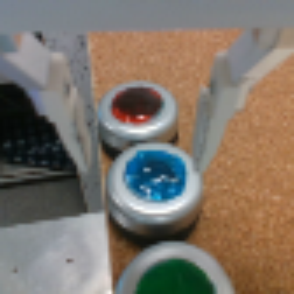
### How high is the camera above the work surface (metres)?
0.240 meters

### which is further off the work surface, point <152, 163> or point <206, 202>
point <152, 163>

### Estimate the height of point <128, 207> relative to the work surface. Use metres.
0.036 meters

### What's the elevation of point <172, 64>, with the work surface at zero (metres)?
0.000 meters

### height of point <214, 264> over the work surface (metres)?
0.033 meters

